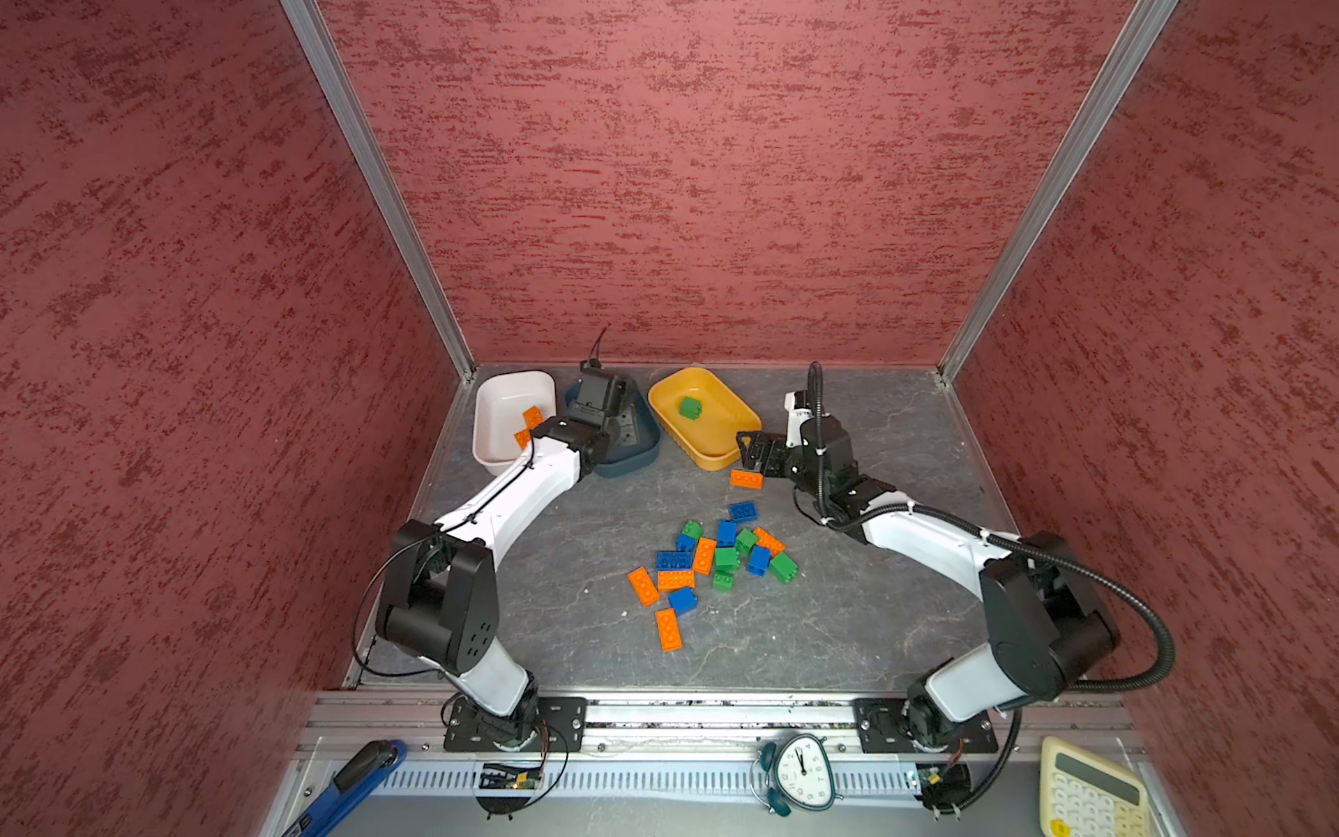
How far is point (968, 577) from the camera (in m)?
0.515
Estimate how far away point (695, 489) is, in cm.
102.7
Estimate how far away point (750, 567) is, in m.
0.898
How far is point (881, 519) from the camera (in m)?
0.612
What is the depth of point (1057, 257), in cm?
91.8
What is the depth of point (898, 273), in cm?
106.2
